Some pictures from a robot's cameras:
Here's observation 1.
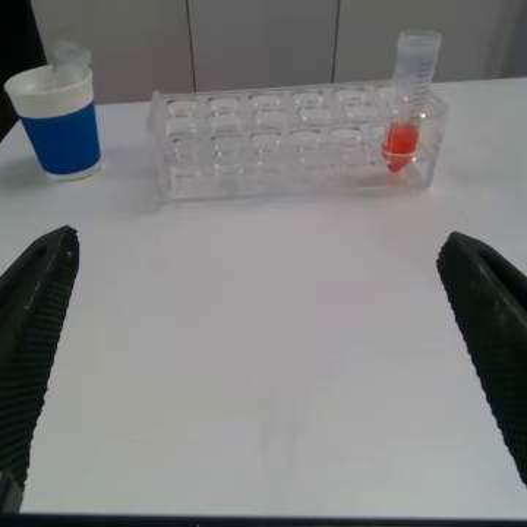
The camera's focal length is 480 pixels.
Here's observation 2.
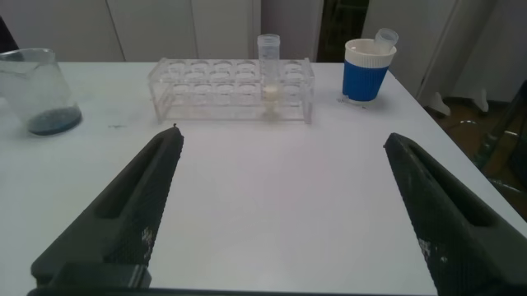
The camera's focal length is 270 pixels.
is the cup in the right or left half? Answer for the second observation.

right

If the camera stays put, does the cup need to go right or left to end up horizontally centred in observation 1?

right

